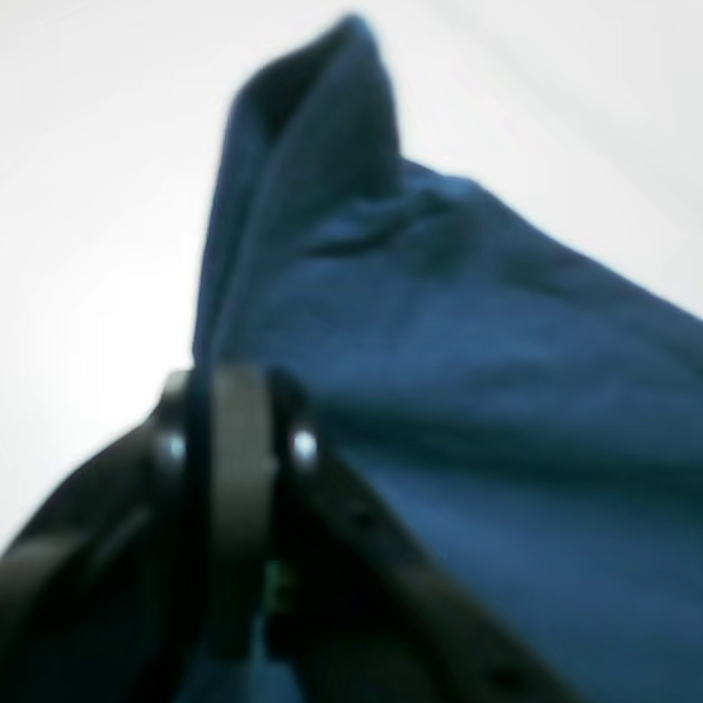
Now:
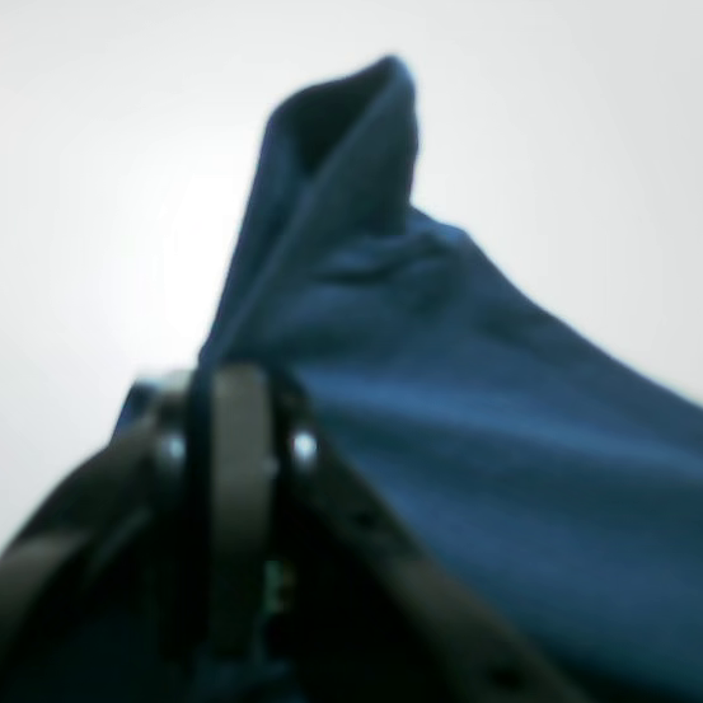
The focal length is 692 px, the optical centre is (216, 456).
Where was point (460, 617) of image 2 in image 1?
on the gripper
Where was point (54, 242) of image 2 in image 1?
out of view
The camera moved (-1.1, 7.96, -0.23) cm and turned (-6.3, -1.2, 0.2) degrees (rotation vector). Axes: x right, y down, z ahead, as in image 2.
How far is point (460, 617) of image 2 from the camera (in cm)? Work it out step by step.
In image 1: it moves with the camera, so can't triangulate
Estimated depth: about 7.0 cm
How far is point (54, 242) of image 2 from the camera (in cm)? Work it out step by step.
In image 1: out of view, so can't triangulate
Estimated depth: about 17.7 cm
